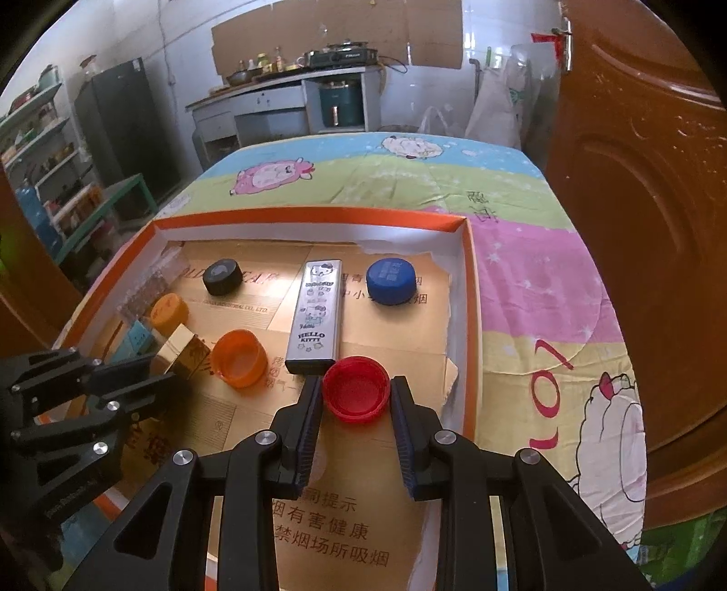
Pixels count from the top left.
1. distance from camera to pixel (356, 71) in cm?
98.5
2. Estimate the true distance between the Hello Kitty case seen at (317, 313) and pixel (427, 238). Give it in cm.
9.1
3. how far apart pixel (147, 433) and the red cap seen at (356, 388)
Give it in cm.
13.2
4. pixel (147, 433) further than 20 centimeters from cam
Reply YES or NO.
NO
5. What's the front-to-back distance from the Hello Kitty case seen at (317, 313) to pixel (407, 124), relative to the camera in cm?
137.3
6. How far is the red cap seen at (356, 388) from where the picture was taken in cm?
12.6
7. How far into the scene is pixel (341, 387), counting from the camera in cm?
12.7
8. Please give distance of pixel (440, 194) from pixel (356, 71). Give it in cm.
127.5
